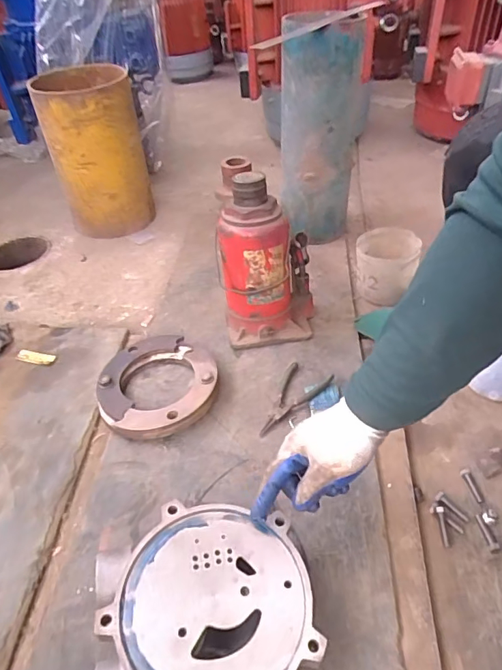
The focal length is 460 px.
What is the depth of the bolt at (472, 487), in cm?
62.0
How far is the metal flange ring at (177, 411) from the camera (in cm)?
75.7
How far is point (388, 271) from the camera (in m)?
0.87
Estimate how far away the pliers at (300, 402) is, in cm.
71.8
